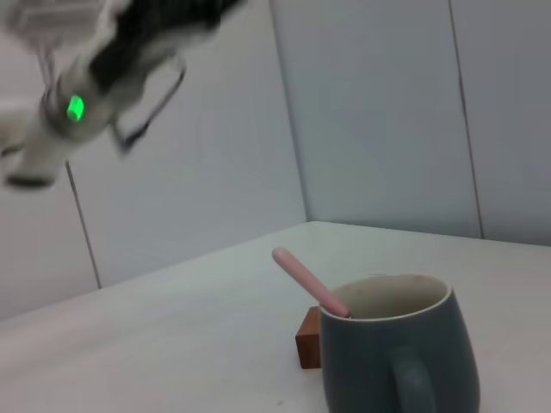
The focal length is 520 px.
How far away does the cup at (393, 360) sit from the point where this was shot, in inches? 11 in
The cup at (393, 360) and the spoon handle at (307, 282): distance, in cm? 7 cm
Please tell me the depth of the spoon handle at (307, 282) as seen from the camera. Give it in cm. 33 cm
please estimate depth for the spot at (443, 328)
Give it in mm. 284 mm
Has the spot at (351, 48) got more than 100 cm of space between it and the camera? no
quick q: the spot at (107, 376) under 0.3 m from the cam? no
